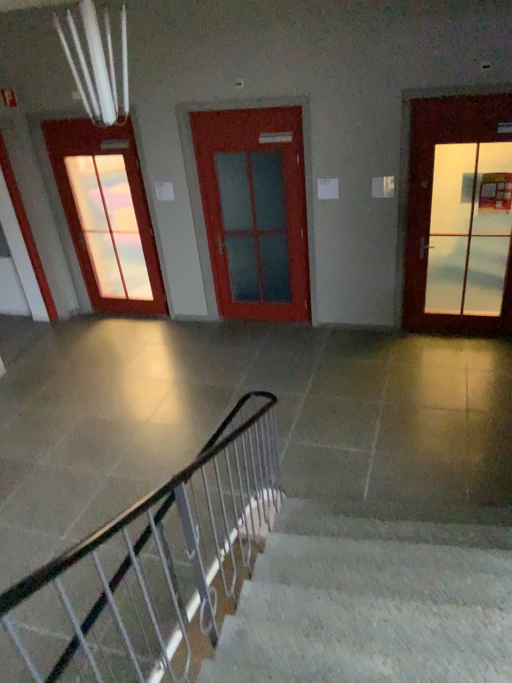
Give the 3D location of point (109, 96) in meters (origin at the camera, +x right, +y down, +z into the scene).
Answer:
(-0.92, -1.50, 3.58)

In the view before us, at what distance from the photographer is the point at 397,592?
2783mm

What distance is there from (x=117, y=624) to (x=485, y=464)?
123 inches

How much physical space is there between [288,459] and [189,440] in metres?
0.87

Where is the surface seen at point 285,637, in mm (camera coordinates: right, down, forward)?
(131, 1308, 2441)

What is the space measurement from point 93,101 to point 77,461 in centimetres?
294

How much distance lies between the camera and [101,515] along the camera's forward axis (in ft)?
14.0

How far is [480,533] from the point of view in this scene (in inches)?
141

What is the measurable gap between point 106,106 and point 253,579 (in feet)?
9.63

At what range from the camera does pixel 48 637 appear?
334 cm

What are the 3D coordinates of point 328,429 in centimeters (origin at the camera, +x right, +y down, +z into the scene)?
(64, 84, 496)

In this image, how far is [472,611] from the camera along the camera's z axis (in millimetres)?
2615

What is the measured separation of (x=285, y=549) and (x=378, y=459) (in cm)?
153

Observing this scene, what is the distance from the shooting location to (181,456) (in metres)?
4.71

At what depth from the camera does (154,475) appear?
459 centimetres

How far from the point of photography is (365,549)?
3301 millimetres

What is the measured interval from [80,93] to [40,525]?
3.11 metres

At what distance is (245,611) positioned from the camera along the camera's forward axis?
8.63ft
